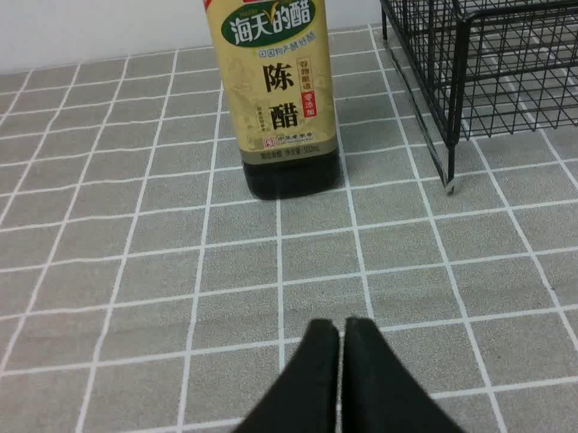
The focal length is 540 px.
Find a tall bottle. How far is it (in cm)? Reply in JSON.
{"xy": [268, 32], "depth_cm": 29.3}
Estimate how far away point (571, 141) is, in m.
0.388
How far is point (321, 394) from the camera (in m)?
0.084
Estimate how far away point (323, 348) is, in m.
0.099
